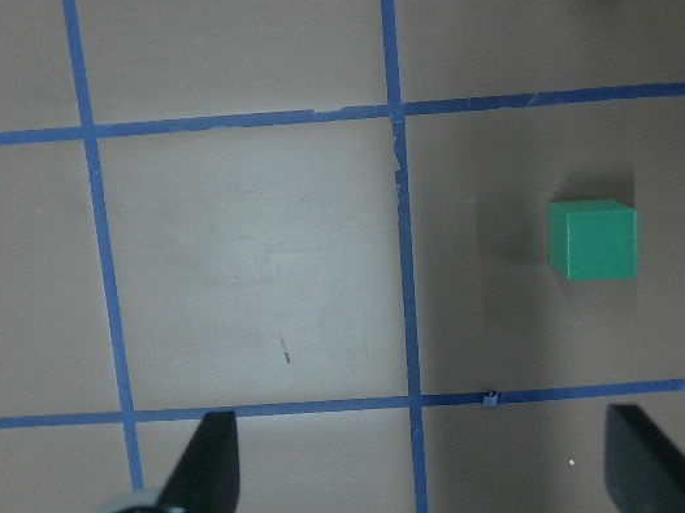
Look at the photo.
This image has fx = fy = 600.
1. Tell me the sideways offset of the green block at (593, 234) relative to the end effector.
right 14.5 cm
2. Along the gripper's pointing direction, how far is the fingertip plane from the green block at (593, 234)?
about 26.6 cm
